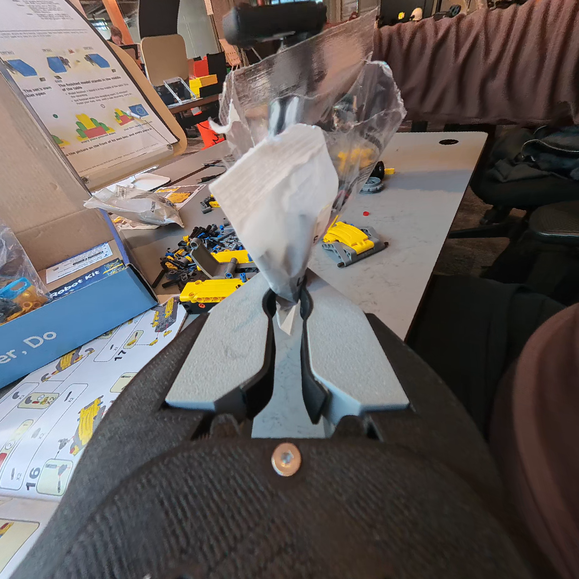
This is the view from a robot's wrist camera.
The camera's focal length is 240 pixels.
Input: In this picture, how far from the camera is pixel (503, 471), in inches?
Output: Close to 7.9 inches.
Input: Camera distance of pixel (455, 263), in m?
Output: Depth: 1.196 meters.
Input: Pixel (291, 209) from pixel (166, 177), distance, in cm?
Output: Around 68.2 centimeters, point to point.
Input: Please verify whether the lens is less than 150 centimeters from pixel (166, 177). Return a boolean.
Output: true
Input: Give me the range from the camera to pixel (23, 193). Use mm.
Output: It's about 342 millimeters away.
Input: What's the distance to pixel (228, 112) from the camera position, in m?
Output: It's 0.079 meters away.
